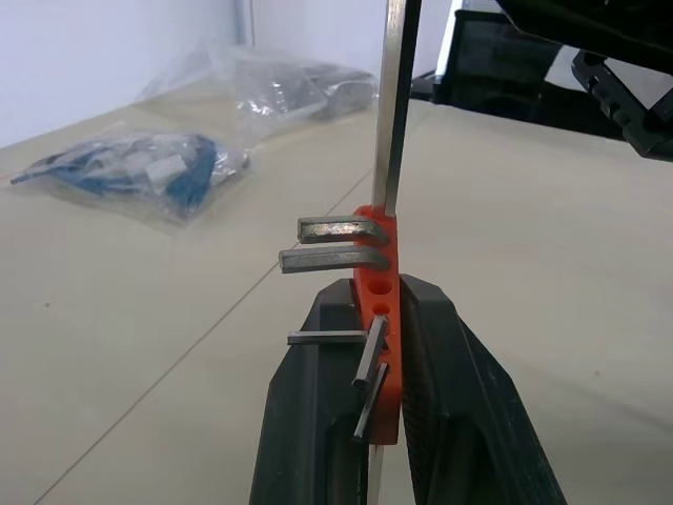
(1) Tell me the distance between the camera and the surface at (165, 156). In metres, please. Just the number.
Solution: 0.421
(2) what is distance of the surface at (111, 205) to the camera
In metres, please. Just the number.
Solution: 0.402
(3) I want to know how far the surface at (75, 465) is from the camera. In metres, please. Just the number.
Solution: 0.205
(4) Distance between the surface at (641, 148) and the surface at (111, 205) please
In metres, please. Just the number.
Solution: 0.418
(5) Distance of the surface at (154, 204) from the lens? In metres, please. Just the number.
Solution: 0.395
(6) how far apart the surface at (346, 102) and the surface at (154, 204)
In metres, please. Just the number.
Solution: 0.368
